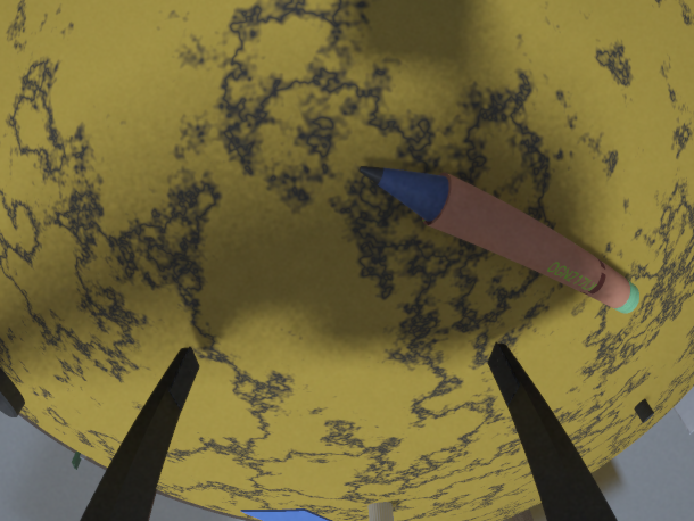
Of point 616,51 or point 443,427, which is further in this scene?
point 443,427

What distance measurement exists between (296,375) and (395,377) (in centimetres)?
4.1

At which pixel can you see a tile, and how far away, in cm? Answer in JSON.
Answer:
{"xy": [289, 517], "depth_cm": 24.0}

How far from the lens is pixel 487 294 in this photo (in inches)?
4.00

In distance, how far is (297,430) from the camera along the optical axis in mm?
141

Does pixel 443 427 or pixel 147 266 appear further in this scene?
pixel 443 427

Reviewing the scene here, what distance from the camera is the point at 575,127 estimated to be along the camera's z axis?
7.2 centimetres

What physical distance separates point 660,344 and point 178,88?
314 mm

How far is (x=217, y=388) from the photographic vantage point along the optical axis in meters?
0.12

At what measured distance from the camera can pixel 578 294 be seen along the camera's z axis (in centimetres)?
10.6

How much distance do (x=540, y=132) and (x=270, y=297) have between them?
0.325ft

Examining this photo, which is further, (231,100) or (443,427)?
(443,427)

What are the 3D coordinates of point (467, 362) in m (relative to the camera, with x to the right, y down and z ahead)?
(0.051, 0.043, 0.120)

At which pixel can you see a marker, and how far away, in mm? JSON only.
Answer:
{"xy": [504, 232], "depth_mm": 73}

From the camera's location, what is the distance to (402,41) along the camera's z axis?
0.202ft

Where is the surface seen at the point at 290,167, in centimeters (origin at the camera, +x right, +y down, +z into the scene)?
(-1.5, -2.4, 7.7)

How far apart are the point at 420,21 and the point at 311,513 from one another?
357 millimetres

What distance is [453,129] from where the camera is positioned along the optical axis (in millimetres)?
73

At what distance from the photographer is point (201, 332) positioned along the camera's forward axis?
10.4cm

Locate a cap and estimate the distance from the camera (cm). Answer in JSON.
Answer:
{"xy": [381, 518], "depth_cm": 20.7}
